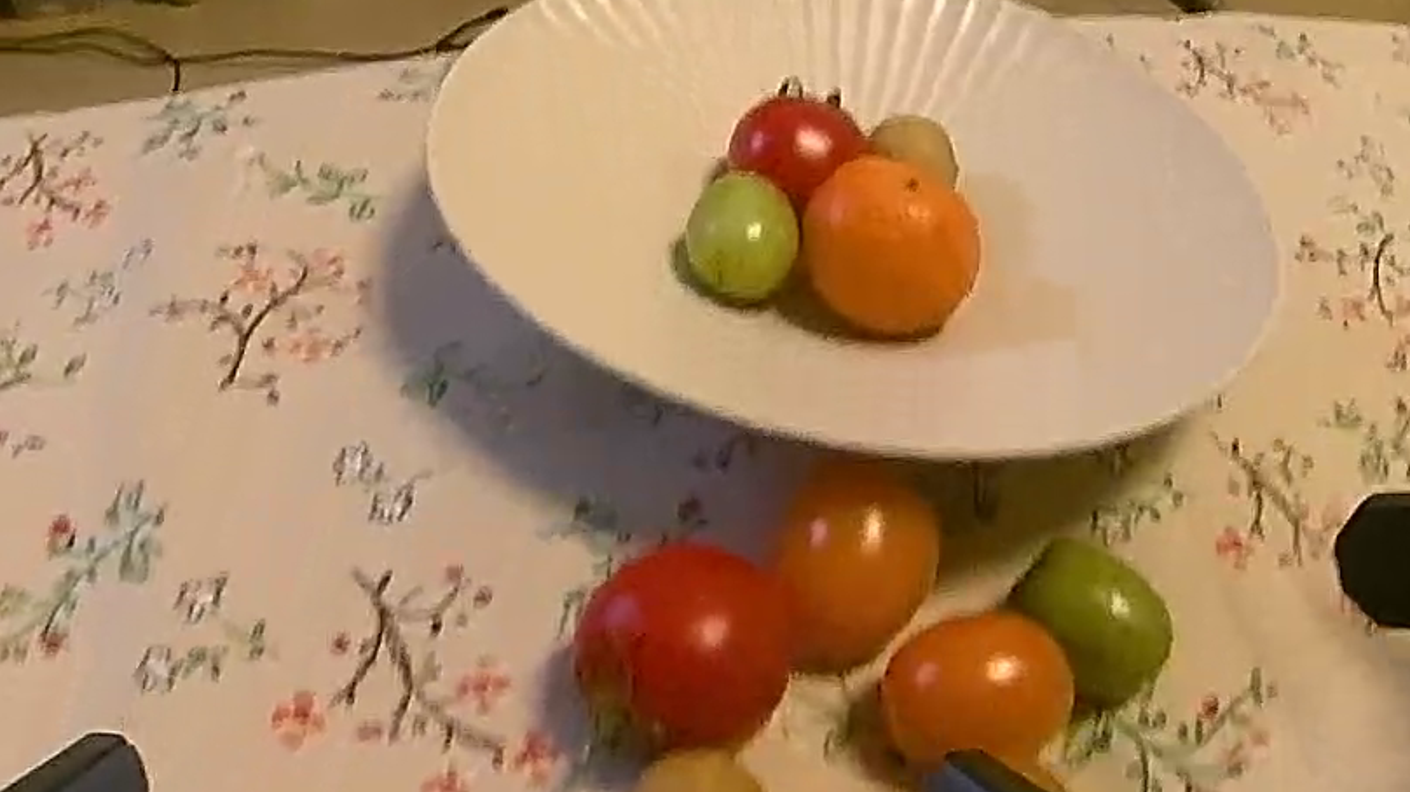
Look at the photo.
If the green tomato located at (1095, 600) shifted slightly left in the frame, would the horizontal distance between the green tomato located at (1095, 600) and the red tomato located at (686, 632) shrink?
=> Yes
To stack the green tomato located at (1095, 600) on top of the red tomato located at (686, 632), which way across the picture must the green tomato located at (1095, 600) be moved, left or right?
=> Left
